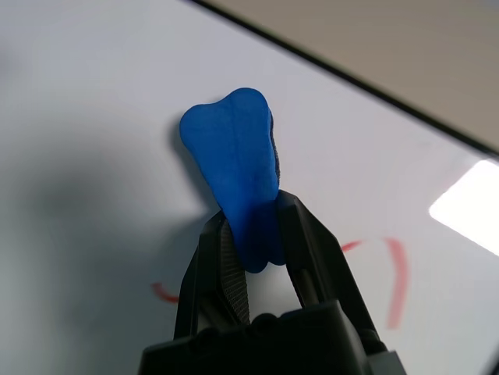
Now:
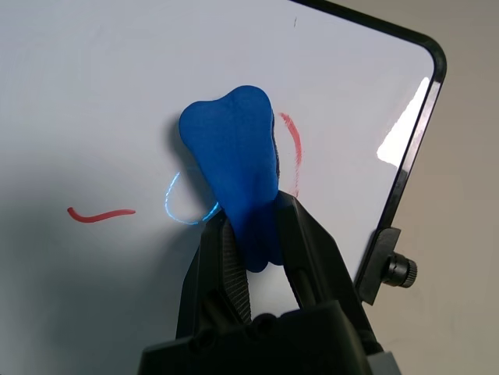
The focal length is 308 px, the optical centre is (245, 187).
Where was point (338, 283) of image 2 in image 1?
on the gripper
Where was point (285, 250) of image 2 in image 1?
on the gripper
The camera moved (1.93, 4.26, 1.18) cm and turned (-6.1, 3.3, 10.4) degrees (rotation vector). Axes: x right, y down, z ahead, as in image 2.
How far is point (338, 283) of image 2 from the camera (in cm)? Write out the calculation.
In image 1: it moves with the camera, so can't triangulate
Depth ≈ 8.4 cm
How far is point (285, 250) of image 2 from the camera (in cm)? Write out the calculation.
In image 1: it moves with the camera, so can't triangulate
Depth ≈ 9.6 cm
